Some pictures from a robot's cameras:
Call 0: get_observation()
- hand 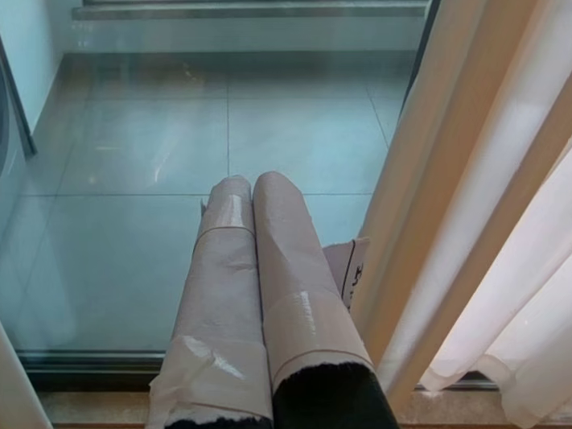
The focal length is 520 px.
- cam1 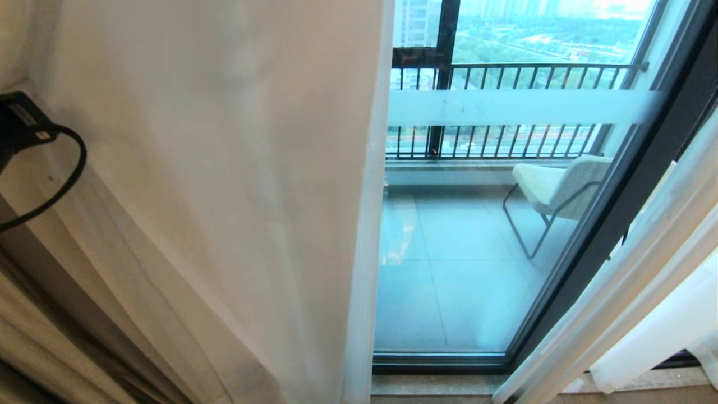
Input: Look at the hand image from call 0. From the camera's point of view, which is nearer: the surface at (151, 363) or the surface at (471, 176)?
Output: the surface at (471, 176)
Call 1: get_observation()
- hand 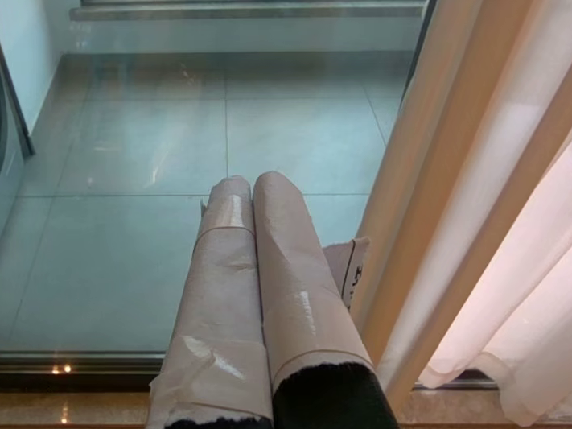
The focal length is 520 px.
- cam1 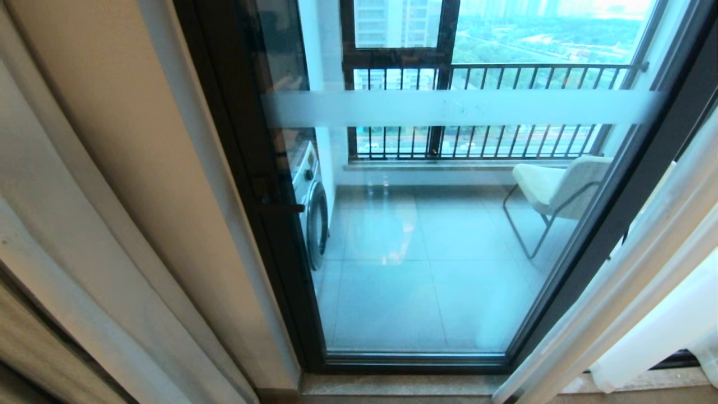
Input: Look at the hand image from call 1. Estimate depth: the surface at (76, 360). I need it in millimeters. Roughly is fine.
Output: 1141 mm
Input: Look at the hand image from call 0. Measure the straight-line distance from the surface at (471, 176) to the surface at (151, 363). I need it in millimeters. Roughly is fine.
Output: 878 mm
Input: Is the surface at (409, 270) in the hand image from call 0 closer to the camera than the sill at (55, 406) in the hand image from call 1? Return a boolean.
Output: true
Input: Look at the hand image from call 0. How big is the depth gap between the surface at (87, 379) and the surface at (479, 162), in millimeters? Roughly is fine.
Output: 598 mm
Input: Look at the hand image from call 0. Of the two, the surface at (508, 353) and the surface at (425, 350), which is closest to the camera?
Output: the surface at (425, 350)
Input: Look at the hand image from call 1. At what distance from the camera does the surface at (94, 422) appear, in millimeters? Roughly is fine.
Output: 1099 mm
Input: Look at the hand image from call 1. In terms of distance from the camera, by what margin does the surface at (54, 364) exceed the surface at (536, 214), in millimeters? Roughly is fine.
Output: 299 mm
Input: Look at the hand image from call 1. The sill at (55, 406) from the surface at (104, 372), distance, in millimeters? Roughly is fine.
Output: 136 mm
